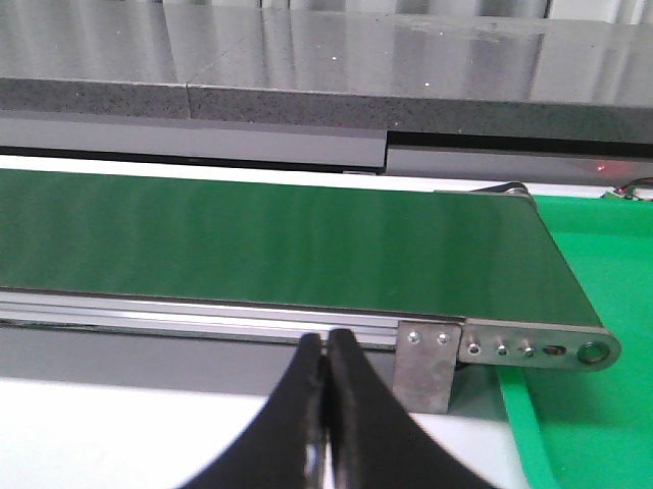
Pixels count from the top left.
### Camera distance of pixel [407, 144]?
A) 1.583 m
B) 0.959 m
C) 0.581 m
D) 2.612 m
C

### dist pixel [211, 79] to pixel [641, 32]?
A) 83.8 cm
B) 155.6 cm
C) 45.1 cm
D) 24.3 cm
A

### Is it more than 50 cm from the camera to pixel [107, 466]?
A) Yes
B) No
B

